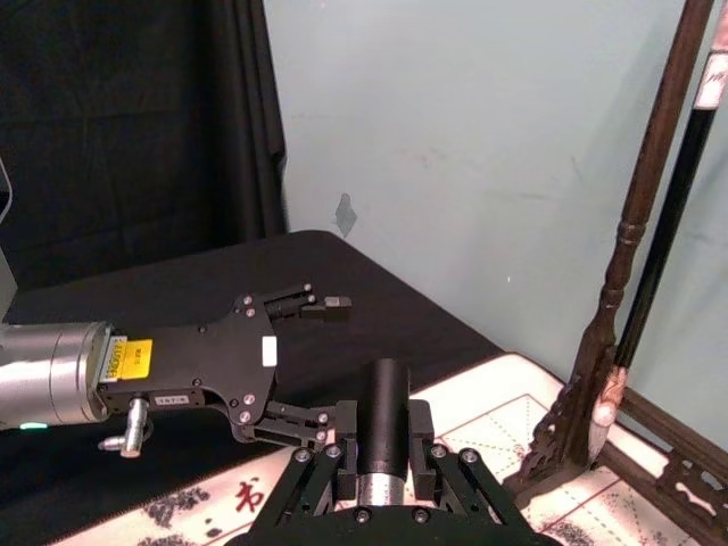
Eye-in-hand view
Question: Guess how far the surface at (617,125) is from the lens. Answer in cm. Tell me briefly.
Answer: Approximately 32.1 centimetres.

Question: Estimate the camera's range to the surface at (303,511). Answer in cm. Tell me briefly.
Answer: Close to 12.6 centimetres.

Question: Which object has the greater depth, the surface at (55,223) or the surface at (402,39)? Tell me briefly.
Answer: The surface at (55,223) is the more distant one.

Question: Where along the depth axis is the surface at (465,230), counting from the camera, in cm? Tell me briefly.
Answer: About 48.4 centimetres.

